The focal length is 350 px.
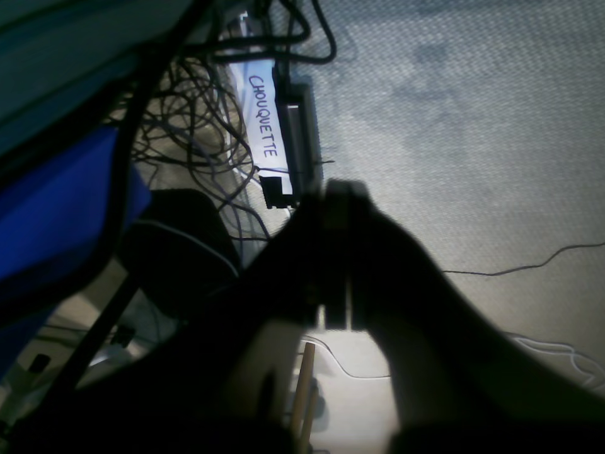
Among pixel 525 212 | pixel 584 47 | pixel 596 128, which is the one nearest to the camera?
pixel 584 47

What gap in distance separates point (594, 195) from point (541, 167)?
3.67 inches

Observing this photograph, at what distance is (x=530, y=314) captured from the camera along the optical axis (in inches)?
22.11

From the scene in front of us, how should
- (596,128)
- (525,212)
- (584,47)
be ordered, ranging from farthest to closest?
(525,212) → (596,128) → (584,47)

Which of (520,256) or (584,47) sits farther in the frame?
(520,256)

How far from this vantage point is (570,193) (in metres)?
0.41

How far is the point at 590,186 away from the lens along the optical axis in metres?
0.41

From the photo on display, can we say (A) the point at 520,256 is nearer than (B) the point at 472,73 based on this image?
No

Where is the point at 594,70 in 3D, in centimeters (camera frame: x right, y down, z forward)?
(30.5, -16.4, 32.7)

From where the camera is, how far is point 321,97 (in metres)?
0.39

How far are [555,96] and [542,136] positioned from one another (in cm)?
4.7

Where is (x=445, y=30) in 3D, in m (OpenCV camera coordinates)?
(0.144, -0.197, 0.331)

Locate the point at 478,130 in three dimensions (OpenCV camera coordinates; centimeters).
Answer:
(20.8, -11.3, 38.6)

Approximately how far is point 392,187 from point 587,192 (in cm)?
25.5

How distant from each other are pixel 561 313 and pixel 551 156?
0.33 meters

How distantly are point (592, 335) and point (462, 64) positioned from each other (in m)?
0.57

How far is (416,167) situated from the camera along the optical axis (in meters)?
0.43

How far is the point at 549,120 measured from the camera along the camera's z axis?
0.36m

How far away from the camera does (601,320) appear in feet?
1.80

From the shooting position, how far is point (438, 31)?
33.2cm

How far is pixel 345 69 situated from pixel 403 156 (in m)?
0.12

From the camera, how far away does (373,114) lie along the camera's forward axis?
394 mm
